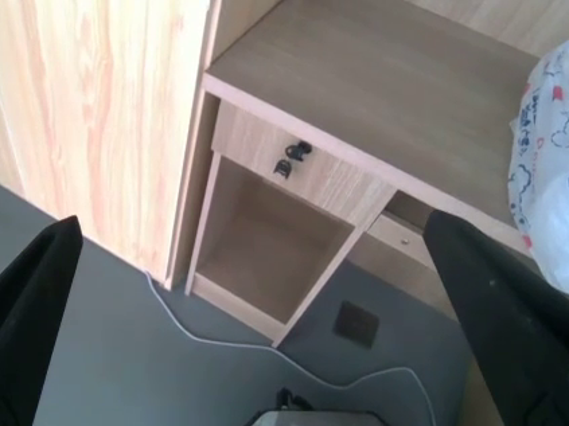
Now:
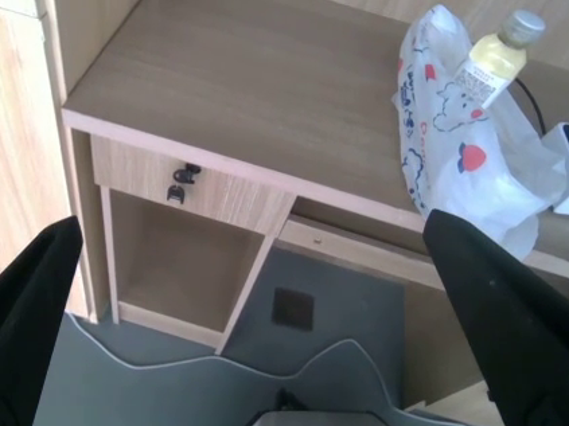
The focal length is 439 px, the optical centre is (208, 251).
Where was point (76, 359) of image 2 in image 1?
[144, 317]
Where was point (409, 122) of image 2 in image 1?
[524, 141]
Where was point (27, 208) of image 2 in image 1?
[144, 162]
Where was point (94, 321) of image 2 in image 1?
[168, 288]
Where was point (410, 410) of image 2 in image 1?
out of view
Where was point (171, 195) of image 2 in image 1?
[278, 169]
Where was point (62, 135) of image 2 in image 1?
[196, 96]
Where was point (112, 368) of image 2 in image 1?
[174, 334]
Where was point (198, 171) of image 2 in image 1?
[309, 150]
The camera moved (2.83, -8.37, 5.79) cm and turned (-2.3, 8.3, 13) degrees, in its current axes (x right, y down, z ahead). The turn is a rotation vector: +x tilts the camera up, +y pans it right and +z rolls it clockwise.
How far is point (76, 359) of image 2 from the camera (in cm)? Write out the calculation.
Match in image 1: (144, 317)
Lens distortion: small
Without the rotation = (144, 317) rotated by (2.3, -8.3, -13) degrees = (93, 321)
Shift in y = 321 - 359 = -38 px
Pixels from centre = 321 - 251 = 70 px
Depth = (focal length * move down - pixels from centre * move ahead) / shift = (439 * (-8.37) - 70 * 5.79) / (-38) = (-3674.43 - 405.3) / (-38) = -4079.73 / (-38) = 107.4 cm
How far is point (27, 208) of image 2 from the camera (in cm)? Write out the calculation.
Match in image 1: (144, 162)
Lens distortion: small
Without the rotation = (144, 162) rotated by (2.3, -8.3, -13) degrees = (55, 165)
Shift in y = 165 - 208 = -43 px
Pixels from centre = 165 - 251 = -86 px
Depth = (focal length * move down - pixels from centre * move ahead) / shift = (439 * (-8.37) - (-86) * 5.79) / (-43) = (-3674.43 - (-497.94)) / (-43) = -3176.49 / (-43) = 73.9 cm
